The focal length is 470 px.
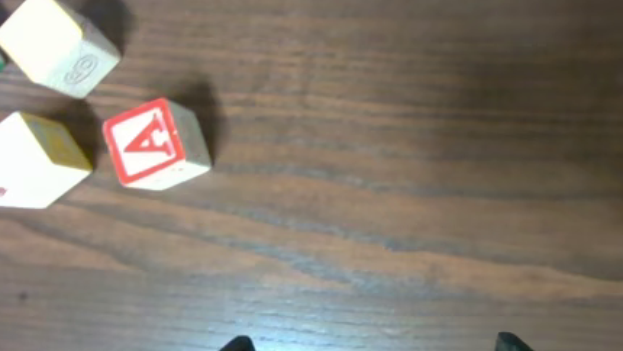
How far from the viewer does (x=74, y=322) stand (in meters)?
0.238

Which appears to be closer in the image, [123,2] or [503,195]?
[503,195]

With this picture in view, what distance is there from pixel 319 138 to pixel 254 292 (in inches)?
3.10

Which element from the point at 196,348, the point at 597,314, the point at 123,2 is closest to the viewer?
the point at 597,314

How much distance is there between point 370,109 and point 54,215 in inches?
6.44

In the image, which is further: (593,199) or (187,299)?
(187,299)

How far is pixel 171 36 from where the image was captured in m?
0.244

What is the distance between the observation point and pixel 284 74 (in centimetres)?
23.1

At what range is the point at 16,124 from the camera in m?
0.219

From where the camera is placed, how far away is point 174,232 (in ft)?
0.766

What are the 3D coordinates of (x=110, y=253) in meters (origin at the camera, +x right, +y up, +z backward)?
(-0.096, -0.038, -0.238)

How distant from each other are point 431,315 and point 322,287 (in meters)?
0.052

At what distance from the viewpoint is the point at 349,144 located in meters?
0.222

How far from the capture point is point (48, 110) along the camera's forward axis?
0.251 meters

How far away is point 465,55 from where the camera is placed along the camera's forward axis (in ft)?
0.709

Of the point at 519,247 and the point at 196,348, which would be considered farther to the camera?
the point at 196,348

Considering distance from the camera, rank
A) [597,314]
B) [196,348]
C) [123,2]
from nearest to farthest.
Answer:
[597,314], [196,348], [123,2]

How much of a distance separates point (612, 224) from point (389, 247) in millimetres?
101

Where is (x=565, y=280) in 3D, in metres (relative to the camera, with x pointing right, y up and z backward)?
(0.114, -0.047, -0.197)

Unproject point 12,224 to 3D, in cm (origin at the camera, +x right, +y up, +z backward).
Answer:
(-14.7, -2.5, -24.9)

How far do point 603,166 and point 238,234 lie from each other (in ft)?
0.564

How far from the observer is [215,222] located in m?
0.230

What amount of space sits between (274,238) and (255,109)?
0.205 feet
